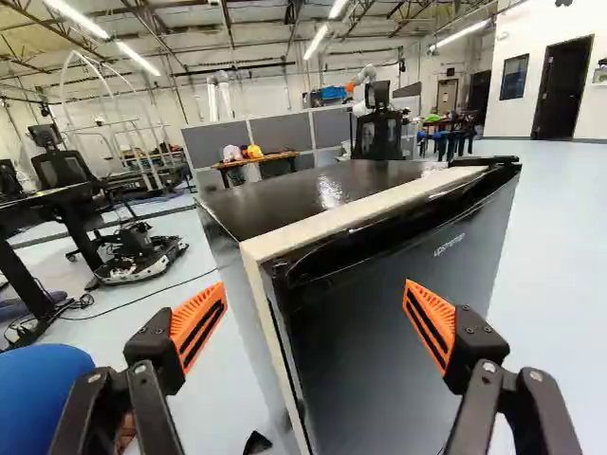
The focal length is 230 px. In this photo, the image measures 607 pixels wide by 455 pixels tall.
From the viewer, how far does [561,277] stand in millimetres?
1231

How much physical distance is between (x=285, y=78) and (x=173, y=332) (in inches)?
309.37

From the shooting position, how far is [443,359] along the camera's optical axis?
0.124 m

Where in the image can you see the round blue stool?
[44,397]

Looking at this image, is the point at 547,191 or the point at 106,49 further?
the point at 106,49

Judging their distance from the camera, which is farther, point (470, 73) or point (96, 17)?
point (470, 73)

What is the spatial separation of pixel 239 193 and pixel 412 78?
858.3 centimetres

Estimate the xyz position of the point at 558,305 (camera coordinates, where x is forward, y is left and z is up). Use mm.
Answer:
(1053, -1177, -329)

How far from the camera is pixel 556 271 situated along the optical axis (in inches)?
50.33

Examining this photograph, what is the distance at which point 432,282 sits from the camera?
0.292 m

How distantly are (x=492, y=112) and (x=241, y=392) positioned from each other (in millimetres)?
8408

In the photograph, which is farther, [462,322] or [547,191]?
[547,191]

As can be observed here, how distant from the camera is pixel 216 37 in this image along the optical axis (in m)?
5.364

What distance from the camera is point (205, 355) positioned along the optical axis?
3.480 ft

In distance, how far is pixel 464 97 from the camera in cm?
697.1

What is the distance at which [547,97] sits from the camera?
4.883m

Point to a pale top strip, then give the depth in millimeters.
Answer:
(349, 214), 246 millimeters

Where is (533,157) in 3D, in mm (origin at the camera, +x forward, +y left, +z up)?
(3872, -3857, 1393)

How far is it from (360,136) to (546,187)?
7.986 ft
